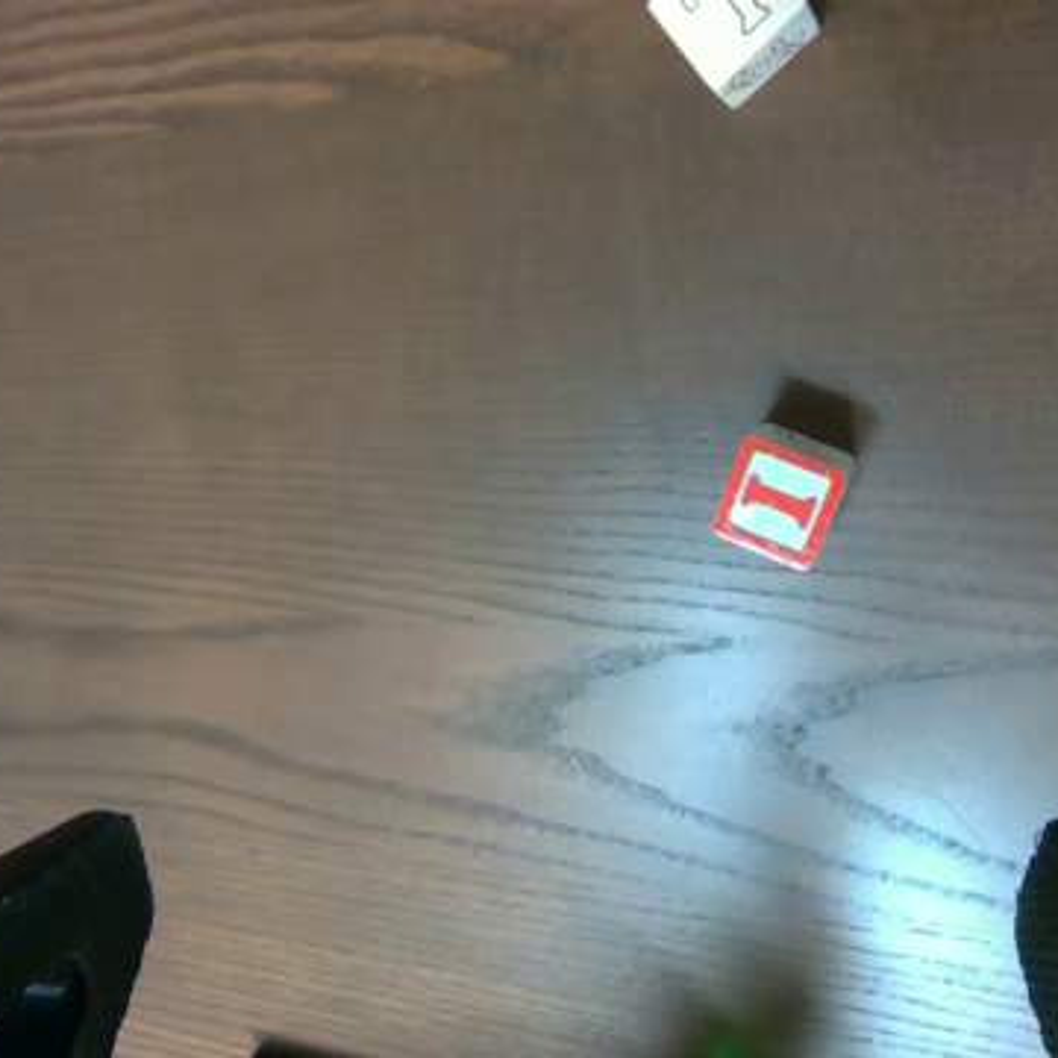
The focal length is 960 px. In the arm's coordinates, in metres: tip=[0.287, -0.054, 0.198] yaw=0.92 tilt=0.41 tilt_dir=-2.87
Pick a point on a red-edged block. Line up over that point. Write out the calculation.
Red-edged block: pixel (786, 489)
Where the gripper would land: (784, 523)
Error right in the picture: about -0.001 m
Error up in the picture: about 0.009 m
Picture right, in the arm's axes = (cos(yaw), sin(yaw)) = (cos(0.92), sin(0.92)) = (0.606, 0.796)
Picture up, in the arm's axes = (-sin(yaw), cos(yaw)) = (-0.796, 0.606)
Move = error right * picture right + error up * picture up = -0.001 * (0.606, 0.796) + 0.009 * (-0.796, 0.606) = (-0.008, 0.005) m
Goal = tip + move = (0.287, -0.054) + (-0.008, 0.005) = (0.279, -0.049) m
Length of the move = sqrt((-0.008)^2 + 0.005^2) = 0.009 m
Already lined up (within 0.02 m)? 0.009 < 0.02, so yes
